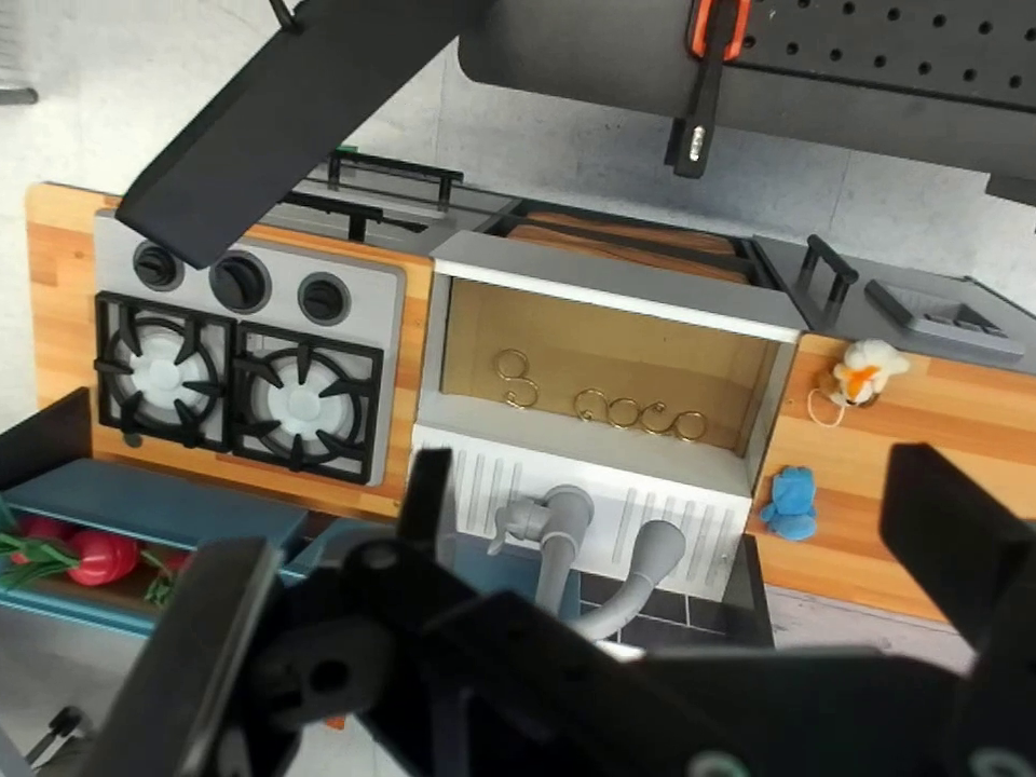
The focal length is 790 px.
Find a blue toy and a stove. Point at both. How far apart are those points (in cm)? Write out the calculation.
Blue toy: at (789, 514), depth: about 71.8 cm
Stove: at (247, 346), depth: about 74.6 cm
Difference in the image plane: about 52.4 cm
Depth difference = 74.6 - 71.8 = 2.8 cm
Distance = sqrt(difference in the image plane^2 + depth difference^2) = sqrt(52.4^2 + 2.8^2) = 52.5 cm
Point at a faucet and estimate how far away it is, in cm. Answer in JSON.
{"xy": [549, 521], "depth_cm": 72.5}
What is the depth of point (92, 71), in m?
1.31
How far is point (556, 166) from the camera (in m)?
1.23
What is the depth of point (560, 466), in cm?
75.7
